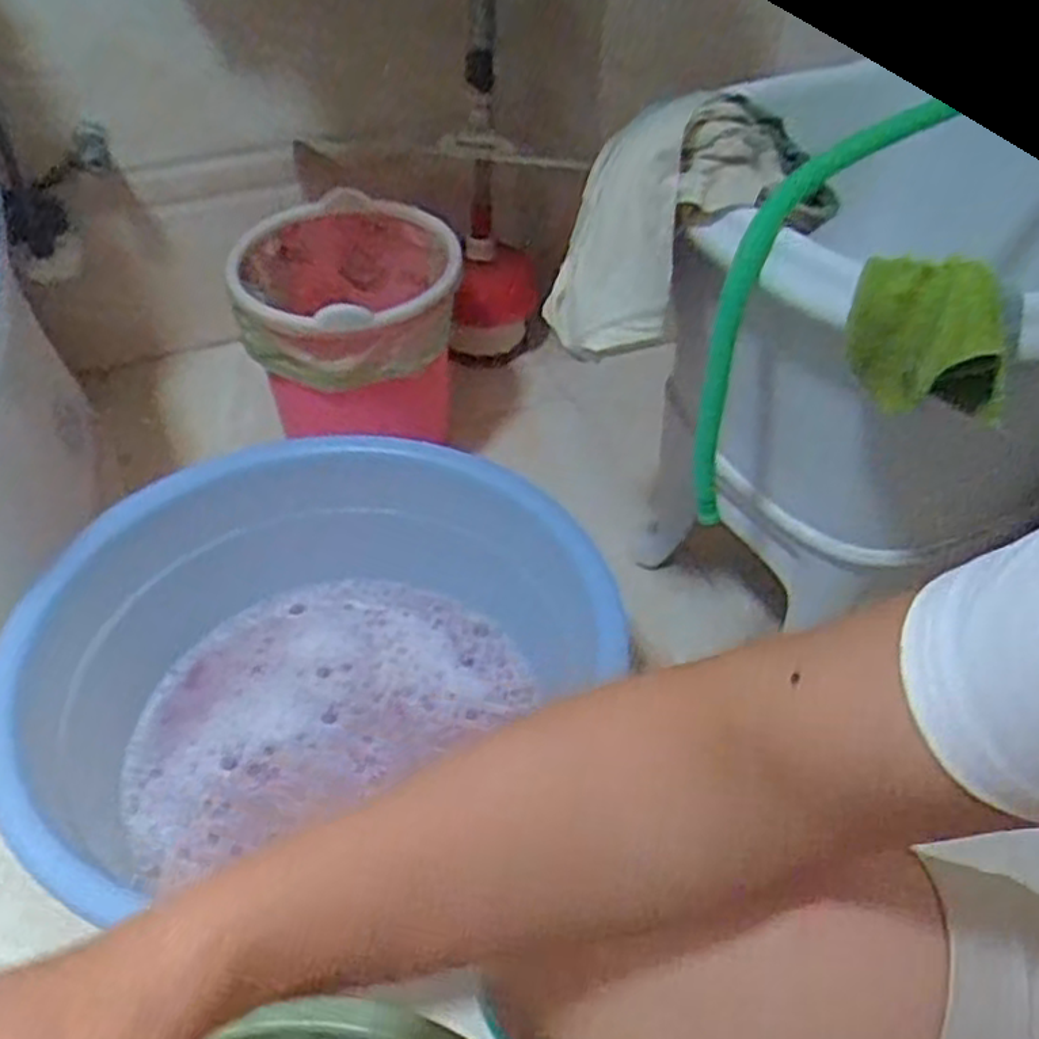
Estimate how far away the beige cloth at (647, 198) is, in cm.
70.3
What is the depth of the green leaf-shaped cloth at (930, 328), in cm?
58.6
